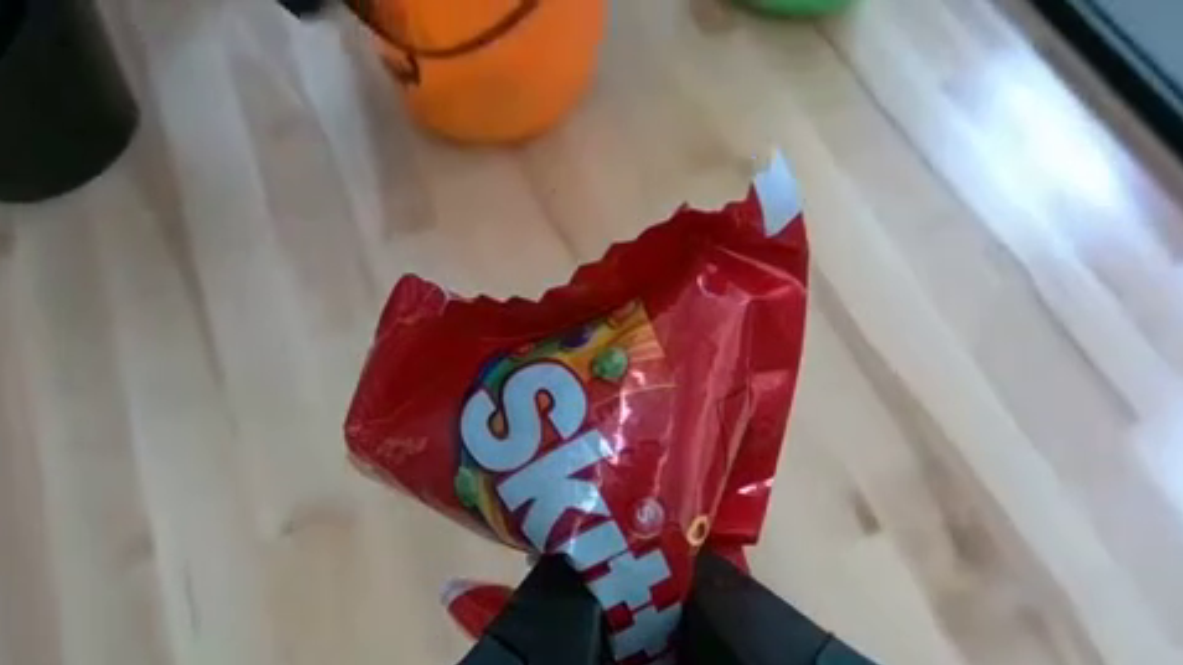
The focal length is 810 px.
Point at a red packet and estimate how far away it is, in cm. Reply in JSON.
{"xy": [569, 413], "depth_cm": 8.4}
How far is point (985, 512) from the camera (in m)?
0.368
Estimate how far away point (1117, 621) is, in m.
0.346
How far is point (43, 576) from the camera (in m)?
0.354
